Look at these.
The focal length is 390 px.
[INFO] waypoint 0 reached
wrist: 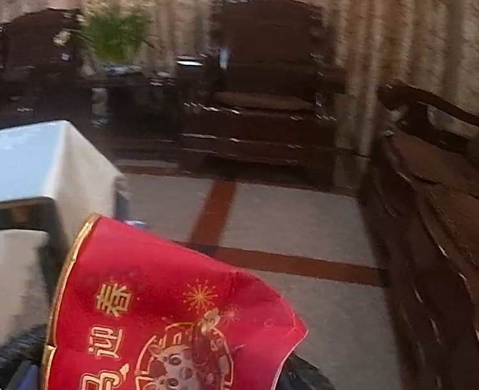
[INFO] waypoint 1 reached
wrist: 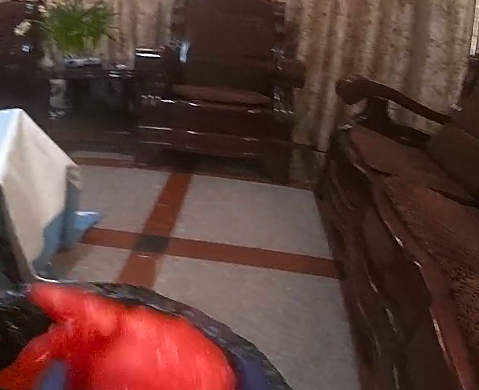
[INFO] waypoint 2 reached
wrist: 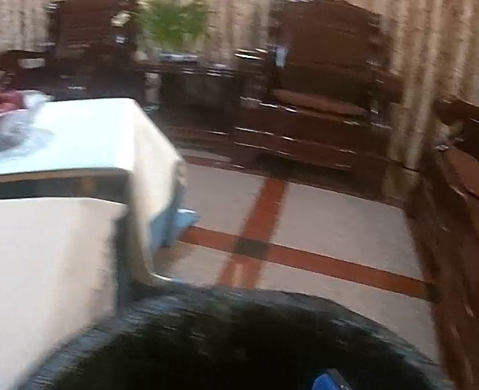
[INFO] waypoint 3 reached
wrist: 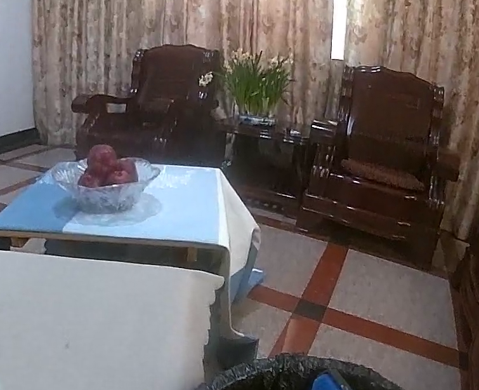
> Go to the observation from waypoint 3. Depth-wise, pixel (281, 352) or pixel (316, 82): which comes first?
pixel (281, 352)
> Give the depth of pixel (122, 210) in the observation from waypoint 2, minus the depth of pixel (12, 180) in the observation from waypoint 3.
-205.4 centimeters
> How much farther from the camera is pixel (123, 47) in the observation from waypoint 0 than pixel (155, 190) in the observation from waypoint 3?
95.4 centimeters
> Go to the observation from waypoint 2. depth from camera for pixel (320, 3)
221.3 centimeters
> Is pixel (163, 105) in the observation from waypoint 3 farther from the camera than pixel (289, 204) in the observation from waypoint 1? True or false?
true
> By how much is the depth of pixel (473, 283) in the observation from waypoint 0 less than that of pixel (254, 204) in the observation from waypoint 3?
170.4 centimeters
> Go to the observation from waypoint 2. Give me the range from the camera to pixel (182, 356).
28.0 centimeters
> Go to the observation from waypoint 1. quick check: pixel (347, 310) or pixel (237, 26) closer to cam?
pixel (347, 310)
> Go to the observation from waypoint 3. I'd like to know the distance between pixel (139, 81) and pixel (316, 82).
135.5 centimeters
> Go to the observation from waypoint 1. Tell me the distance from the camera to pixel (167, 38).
243.8 centimeters
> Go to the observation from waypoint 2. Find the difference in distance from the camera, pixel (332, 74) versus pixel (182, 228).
86.7 centimeters
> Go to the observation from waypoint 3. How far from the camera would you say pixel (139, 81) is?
295.5 centimeters
